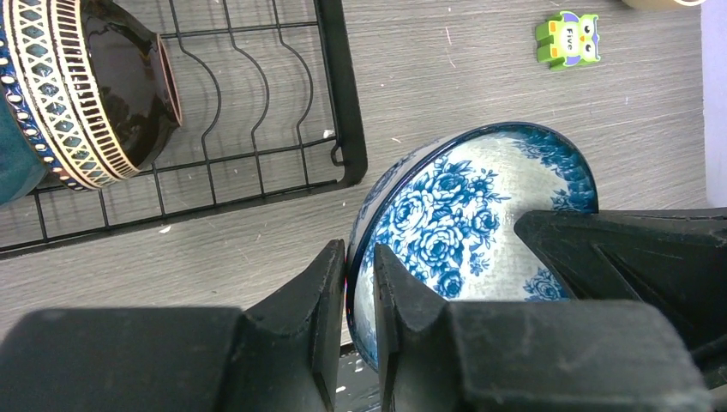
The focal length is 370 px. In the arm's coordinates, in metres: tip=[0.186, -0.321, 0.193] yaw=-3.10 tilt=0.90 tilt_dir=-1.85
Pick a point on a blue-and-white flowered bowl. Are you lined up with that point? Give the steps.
Blue-and-white flowered bowl: at (445, 203)
Where the gripper would land if lowered vertically: (282, 222)
Error right in the image: about 0.055 m
Error up in the image: about 0.019 m
Image right, in the arm's axes = (cos(yaw), sin(yaw)) = (cos(-3.10), sin(-3.10)) = (-0.999, -0.042)
Image up, in the arm's axes = (-sin(yaw), cos(yaw)) = (0.042, -0.999)
Move = error right * image right + error up * image up = 0.055 * (-0.999, -0.042) + 0.019 * (0.042, -0.999) = (-0.054, -0.021) m
Goal = tip + move = (0.186, -0.321) + (-0.054, -0.021) = (0.132, -0.342) m
Length of the move = sqrt((-0.054)^2 + (-0.021)^2) = 0.058 m
Lined up (within 0.02 m)? 0.058 >= 0.02, so no
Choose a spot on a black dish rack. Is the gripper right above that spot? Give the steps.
Black dish rack: at (54, 219)
Where the gripper would land if lowered vertically: (282, 222)
Error right in the image: about -0.160 m
Error up in the image: about 0.007 m
Image right, in the arm's axes = (cos(yaw), sin(yaw)) = (cos(-3.10), sin(-3.10)) = (-0.999, -0.042)
Image up, in the arm's axes = (-sin(yaw), cos(yaw)) = (0.042, -0.999)
Move = error right * image right + error up * image up = -0.160 * (-0.999, -0.042) + 0.007 * (0.042, -0.999) = (0.160, 0.000) m
Goal = tip + move = (0.186, -0.321) + (0.160, 0.000) = (0.346, -0.321) m
Length of the move = sqrt(0.160^2 + 0.000^2) = 0.160 m
Lined up (within 0.02 m)? 0.160 >= 0.02, so no
